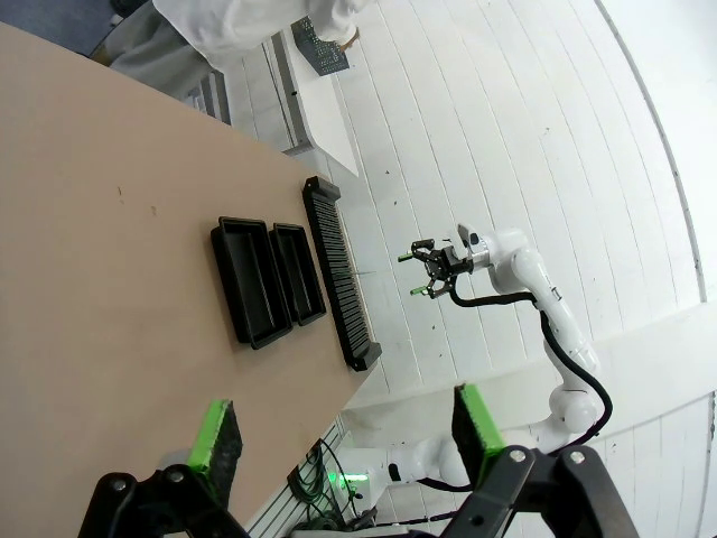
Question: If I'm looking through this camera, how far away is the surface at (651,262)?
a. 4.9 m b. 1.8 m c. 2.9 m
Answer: b

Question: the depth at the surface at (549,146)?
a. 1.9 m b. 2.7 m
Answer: a

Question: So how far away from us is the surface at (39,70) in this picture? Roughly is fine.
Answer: 0.3 m.

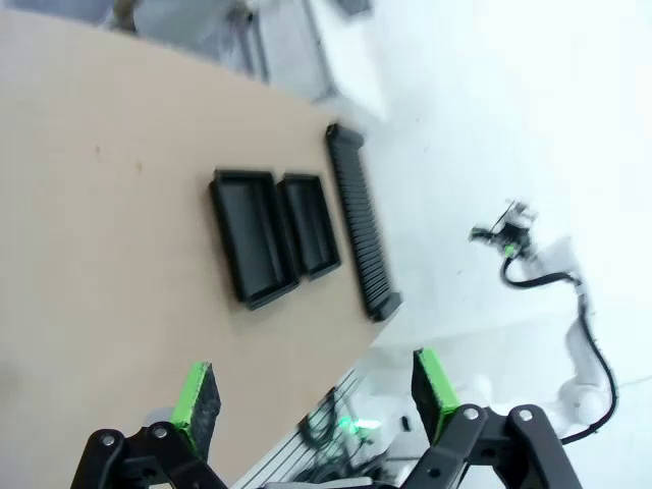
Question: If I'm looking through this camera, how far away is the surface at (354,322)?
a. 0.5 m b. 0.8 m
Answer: b

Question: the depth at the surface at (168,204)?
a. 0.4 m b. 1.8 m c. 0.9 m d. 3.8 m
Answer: a

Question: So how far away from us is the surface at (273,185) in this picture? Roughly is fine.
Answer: 0.6 m.

